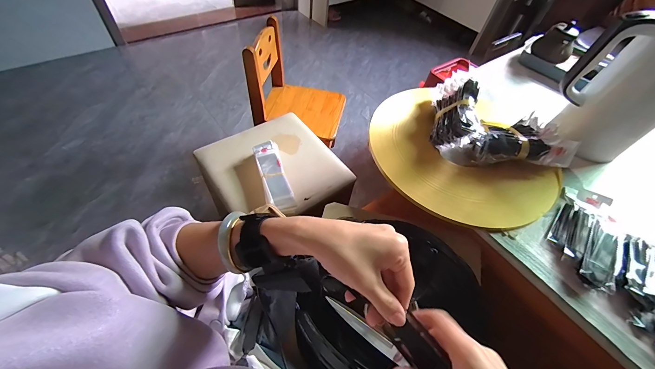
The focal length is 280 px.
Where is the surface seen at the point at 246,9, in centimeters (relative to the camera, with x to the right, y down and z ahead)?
(-60.4, -131.5, 208.2)

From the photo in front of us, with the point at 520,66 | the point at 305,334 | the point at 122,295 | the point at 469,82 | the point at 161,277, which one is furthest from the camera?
the point at 520,66

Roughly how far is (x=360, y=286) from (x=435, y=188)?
13.15 inches

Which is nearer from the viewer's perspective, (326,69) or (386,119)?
(386,119)

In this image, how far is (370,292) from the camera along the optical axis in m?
0.234

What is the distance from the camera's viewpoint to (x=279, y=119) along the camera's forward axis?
857 mm

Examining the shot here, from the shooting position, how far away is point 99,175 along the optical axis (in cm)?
105.5

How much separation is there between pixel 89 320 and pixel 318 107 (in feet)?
3.168

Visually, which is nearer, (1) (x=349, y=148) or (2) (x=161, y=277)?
(2) (x=161, y=277)

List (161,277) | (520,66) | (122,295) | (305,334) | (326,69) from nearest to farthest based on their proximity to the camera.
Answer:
(122,295) → (161,277) → (305,334) → (520,66) → (326,69)

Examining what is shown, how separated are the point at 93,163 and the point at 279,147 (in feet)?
2.706

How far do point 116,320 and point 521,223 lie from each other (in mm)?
569

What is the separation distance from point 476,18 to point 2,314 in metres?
2.397

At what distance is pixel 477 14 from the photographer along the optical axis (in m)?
1.852

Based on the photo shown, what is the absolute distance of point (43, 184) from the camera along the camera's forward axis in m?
1.010

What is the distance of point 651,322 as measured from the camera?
0.399 metres

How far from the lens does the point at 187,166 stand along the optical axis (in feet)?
3.704

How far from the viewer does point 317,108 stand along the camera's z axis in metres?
1.058

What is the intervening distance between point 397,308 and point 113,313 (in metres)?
0.223

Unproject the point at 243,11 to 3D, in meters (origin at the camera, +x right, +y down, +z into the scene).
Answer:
(-0.641, -1.322, 2.121)

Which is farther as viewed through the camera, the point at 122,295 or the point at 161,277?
the point at 161,277

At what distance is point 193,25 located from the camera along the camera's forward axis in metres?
1.864

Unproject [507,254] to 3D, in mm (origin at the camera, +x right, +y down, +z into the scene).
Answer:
(302, 118, 467)
